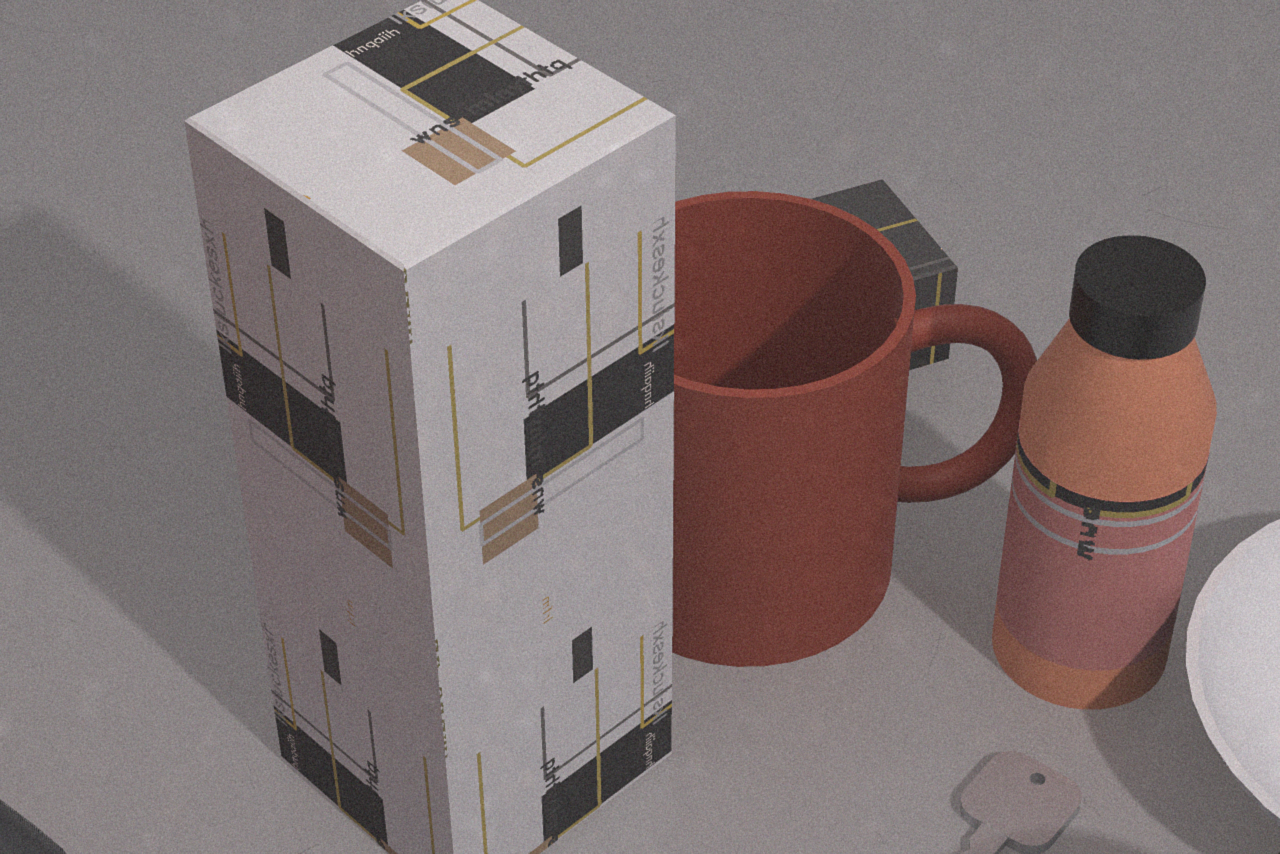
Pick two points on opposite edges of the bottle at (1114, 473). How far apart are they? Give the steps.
Real span ≈ 4.5 cm
Endpoints: (1015, 455), (1201, 489)
Span in pixels = √((1201 − 1015)² + (489 − 455)²) = 189 px
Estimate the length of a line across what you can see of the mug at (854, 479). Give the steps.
Real span ≈ 11.0 cm
Endpoints: (853, 633), (856, 217)
Span in pixels = √((856 − 853)² + (633 − 217)²) = 416 px
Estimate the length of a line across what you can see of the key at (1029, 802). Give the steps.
Real span ≈ 2.9 cm
Endpoints: (961, 802), (1080, 802)
Span in pixels = 1080 − 961 = 119 px
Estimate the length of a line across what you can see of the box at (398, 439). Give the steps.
Real span ≈ 9.9 cm
Endpoints: (237, 464), (673, 397)
Span in pixels = √((673 − 237)² + (464 − 397)²) = 441 px
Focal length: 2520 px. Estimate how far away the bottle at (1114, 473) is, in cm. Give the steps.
Depth = focal length × real span / span in pixels = 2520 × 4.5 / 189 = 60.0 cm
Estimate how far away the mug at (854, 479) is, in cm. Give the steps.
Depth = focal length × real span / span in pixels = 2520 × 11.0 / 416 = 66.6 cm
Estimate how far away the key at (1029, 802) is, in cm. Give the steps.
Depth = focal length × real span / span in pixels = 2520 × 2.9 / 119 = 61.4 cm
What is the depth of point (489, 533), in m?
0.531
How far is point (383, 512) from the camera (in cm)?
52.5
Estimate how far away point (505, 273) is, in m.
0.492
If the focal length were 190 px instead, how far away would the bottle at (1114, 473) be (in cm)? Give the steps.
Depth = focal length × real span / span in pixels = 190 × 4.5 / 189 = 4.5 cm
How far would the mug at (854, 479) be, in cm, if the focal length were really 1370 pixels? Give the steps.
Depth = focal length × real span / span in pixels = 1370 × 11.0 / 416 = 36.2 cm
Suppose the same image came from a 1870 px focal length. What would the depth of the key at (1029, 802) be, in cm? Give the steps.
Depth = focal length × real span / span in pixels = 1870 × 2.9 / 119 = 45.6 cm
